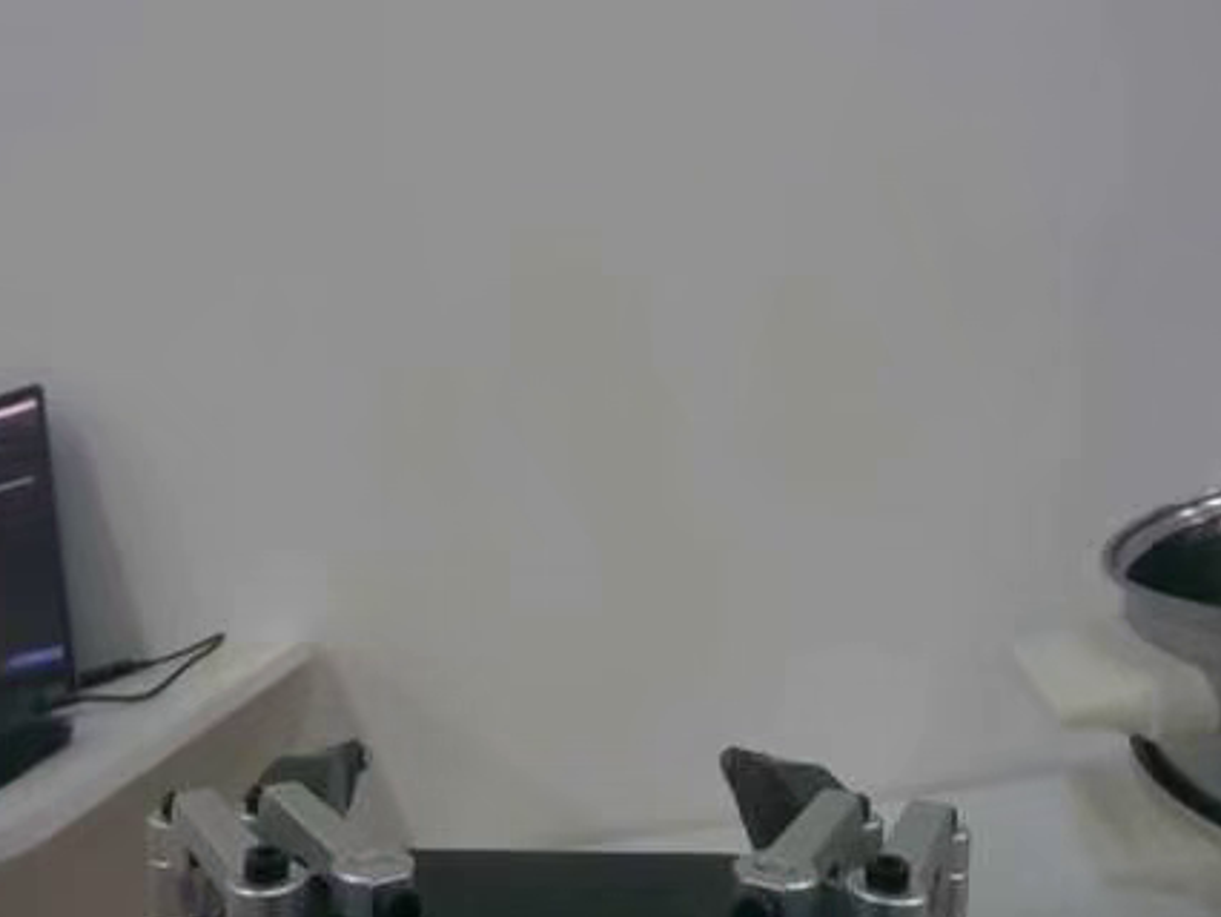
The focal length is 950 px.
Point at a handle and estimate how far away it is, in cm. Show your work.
Location: (1113, 683)
Opposite edges: (1019, 664), (1212, 689)
Size in the image = √((1212 − 1019)² + (689 − 664)²) = 195 px
Actual size ≈ 6.5 cm
Depth = focal length × actual size / size in the image = 950 × 6.5 / 195 = 31.7 cm
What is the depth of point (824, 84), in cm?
62.9
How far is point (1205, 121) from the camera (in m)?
0.58
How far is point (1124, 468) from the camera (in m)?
0.62
